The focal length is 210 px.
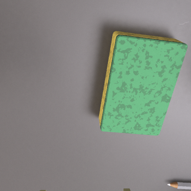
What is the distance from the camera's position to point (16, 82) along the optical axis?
21.2 centimetres

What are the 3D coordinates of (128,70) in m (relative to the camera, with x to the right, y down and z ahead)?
(0.029, -0.022, 0.187)

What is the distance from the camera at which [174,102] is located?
234 mm

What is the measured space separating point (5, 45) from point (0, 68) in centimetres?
2.4

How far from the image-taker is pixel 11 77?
0.686ft

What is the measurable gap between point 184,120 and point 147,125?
2.33 inches

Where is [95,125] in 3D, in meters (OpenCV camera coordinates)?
(0.000, 0.035, 0.241)

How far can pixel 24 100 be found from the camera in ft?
0.72

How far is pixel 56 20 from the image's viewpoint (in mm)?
189

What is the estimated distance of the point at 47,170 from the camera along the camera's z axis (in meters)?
0.27

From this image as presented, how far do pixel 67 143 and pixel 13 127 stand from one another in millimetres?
63

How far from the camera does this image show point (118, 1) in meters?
0.19

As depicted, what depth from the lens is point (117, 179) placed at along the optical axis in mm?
279

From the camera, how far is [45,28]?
7.54 inches

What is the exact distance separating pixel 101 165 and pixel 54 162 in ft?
0.19

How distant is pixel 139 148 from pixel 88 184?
8.4 cm

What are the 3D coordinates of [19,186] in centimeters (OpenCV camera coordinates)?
(-9.9, 11.8, 27.4)
